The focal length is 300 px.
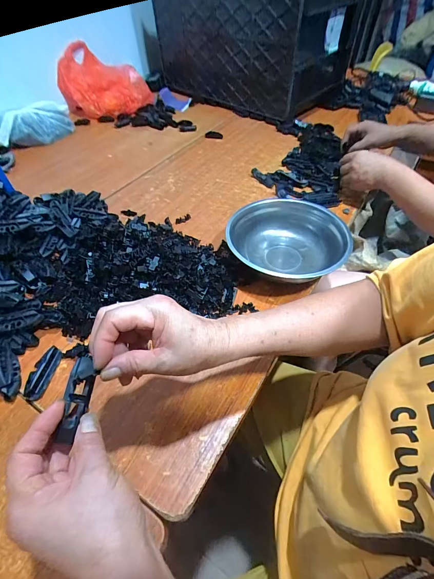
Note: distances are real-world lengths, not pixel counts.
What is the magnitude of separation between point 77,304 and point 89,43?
1430 mm

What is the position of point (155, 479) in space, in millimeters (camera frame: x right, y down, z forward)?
(-66, 205, 320)

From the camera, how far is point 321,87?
1.056m

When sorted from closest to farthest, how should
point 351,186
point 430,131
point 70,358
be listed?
point 70,358 < point 351,186 < point 430,131

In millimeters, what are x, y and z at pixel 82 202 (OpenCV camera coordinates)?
(-289, -187, 639)

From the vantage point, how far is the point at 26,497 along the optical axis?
0.201 meters

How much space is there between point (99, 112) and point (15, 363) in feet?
3.097

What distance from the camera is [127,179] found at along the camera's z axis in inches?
30.36

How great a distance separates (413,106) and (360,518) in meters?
1.339

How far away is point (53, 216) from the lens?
0.555 meters

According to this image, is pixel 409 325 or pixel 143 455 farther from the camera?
pixel 143 455

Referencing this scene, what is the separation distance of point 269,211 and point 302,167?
262 mm

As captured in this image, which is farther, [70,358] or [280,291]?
[280,291]

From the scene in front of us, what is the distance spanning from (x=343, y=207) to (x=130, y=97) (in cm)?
86.2

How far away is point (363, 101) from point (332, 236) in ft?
2.842

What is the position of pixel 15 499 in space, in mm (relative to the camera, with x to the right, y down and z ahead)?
(-136, 141, 200)

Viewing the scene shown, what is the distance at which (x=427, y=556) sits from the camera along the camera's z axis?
17.1 centimetres

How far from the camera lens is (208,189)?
2.349 feet

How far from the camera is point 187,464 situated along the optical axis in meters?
0.330

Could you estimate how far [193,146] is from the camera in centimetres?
88.0

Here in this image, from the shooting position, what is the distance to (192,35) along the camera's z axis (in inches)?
40.81

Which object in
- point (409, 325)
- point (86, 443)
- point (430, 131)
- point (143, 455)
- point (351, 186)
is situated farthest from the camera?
point (430, 131)

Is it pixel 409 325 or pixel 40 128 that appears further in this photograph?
pixel 40 128
